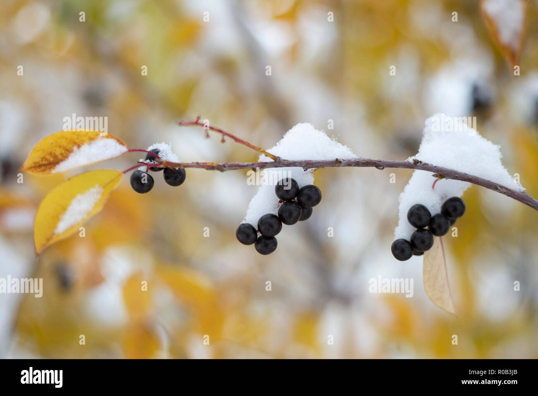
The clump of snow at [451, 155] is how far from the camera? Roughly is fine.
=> ~6 inches.
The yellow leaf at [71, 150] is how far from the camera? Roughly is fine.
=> ~6 inches.
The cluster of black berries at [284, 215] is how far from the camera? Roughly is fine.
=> ~6 inches.
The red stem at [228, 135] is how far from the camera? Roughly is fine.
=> ~6 inches.
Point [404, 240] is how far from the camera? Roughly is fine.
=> ~7 inches.
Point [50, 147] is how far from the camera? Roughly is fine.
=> ~6 inches.
